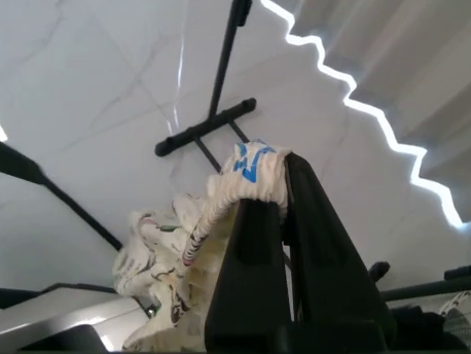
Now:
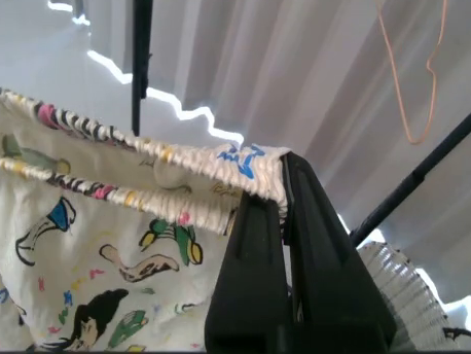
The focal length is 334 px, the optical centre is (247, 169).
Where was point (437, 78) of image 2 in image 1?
out of view
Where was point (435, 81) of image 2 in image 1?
out of view
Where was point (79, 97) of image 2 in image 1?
out of view
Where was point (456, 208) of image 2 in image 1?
out of view
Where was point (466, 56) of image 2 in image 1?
out of view
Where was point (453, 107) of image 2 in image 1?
out of view
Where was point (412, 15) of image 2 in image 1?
out of view
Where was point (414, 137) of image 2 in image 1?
out of view
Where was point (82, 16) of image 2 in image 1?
out of view
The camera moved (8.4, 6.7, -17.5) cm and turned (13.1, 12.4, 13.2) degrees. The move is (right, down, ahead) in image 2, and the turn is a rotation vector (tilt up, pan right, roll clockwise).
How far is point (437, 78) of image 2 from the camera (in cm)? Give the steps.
Match in image 1: out of view, so can't triangulate
Depth by eye ≈ 84.4 cm
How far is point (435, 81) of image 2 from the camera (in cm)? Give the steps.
Match in image 1: out of view, so can't triangulate
Depth by eye ≈ 84.4 cm
